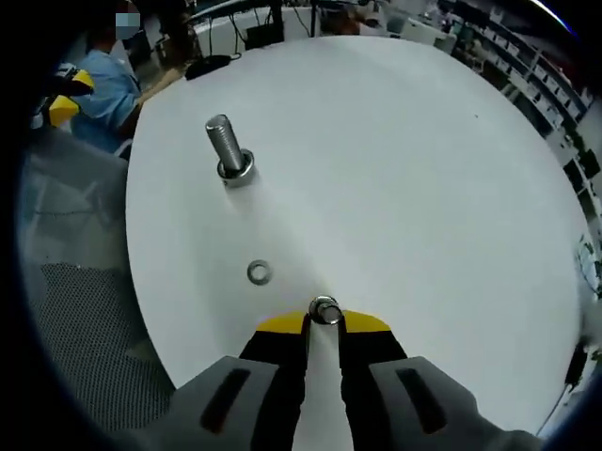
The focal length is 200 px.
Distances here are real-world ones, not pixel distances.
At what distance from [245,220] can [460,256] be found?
0.646ft

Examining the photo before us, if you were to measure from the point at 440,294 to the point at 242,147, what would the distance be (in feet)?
0.78

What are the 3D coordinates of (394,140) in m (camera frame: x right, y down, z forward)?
(0.090, -0.096, 0.201)

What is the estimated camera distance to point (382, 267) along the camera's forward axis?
0.14m

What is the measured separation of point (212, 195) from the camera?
168mm

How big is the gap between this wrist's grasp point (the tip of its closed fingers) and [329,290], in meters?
0.01

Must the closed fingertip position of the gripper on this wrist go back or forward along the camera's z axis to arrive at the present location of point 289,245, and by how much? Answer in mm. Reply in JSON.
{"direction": "forward", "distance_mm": 23}

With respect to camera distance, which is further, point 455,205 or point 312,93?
point 312,93

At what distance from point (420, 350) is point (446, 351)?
1.12 inches

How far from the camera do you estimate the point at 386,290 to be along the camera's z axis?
13.8cm

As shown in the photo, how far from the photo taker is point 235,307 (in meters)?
0.13

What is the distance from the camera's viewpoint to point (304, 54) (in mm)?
314

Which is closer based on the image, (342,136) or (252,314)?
(252,314)

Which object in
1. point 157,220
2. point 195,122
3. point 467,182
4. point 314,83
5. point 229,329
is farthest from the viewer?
point 314,83

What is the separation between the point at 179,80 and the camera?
305 mm

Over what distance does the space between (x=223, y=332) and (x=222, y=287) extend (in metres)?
0.04

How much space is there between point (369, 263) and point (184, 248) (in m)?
0.16

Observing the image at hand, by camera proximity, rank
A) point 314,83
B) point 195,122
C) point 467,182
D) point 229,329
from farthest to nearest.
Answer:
point 314,83 → point 195,122 → point 467,182 → point 229,329

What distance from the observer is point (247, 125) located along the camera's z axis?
208 mm

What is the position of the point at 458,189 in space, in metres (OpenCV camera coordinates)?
(0.159, -0.039, 0.178)

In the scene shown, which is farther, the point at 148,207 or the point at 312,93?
the point at 312,93

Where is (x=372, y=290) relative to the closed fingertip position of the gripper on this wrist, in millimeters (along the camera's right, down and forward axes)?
(31, -6, 10)

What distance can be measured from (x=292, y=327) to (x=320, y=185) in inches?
4.80

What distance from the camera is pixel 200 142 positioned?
0.651 feet

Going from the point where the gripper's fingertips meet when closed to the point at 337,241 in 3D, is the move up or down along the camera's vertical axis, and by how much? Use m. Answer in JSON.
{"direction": "up", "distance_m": 0.042}

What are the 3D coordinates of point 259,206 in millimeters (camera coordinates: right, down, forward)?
(-48, -15, 164)

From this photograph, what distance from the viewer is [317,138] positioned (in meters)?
0.20
